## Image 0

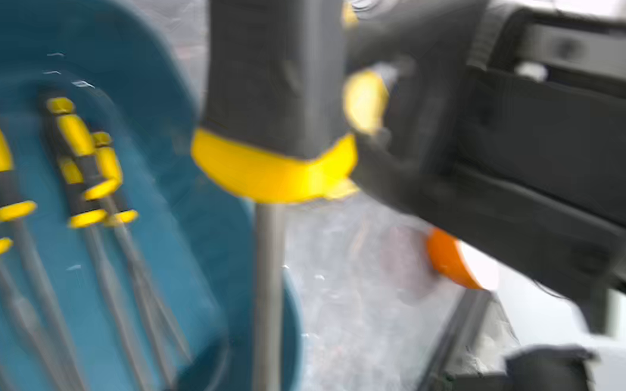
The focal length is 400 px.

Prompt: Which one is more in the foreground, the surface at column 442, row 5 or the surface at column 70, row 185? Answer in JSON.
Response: {"estimate": "surface at column 442, row 5"}

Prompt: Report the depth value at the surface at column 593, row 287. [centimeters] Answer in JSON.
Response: {"estimate_cm": 11.2}

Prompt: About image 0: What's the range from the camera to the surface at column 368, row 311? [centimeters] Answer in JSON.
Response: {"estimate_cm": 42.9}

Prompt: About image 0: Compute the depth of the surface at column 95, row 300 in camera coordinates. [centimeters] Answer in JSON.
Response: {"estimate_cm": 21.3}

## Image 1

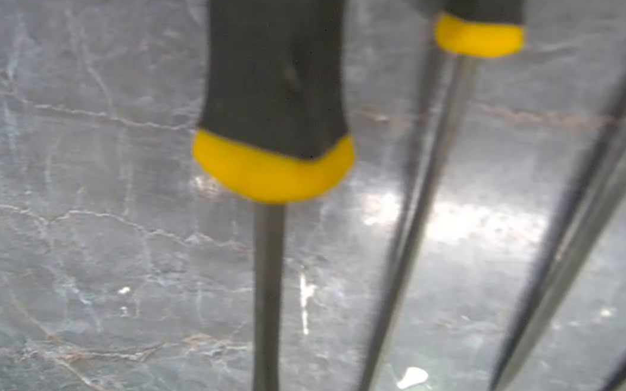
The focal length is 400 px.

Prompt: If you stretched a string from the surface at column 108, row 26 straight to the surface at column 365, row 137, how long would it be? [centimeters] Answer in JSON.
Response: {"estimate_cm": 6.6}

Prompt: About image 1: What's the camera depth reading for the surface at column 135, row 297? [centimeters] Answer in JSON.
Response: {"estimate_cm": 12.6}

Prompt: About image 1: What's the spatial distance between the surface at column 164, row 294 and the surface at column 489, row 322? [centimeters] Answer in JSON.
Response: {"estimate_cm": 9.9}

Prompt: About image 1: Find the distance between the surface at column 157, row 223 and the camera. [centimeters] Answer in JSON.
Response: {"estimate_cm": 11.3}

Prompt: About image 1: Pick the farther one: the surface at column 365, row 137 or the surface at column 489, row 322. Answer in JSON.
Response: {"estimate": "surface at column 489, row 322"}

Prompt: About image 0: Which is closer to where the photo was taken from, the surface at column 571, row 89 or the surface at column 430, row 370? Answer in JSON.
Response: {"estimate": "surface at column 571, row 89"}

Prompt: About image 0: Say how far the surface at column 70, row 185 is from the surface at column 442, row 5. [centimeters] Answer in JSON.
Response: {"estimate_cm": 21.0}

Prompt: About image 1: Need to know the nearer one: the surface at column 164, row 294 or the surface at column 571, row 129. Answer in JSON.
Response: {"estimate": "surface at column 571, row 129"}

